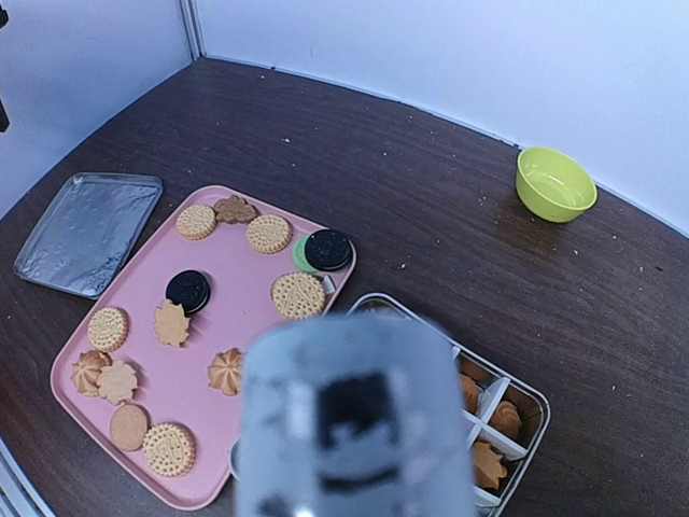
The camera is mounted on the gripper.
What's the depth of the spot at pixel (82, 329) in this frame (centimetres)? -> approximately 31 centimetres
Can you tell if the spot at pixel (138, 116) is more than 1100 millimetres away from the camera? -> no
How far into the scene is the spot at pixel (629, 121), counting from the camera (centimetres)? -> approximately 39 centimetres
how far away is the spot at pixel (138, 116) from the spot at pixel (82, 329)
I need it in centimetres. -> approximately 41 centimetres
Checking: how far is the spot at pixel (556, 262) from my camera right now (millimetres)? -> approximately 384 millimetres
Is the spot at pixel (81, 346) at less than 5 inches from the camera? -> no
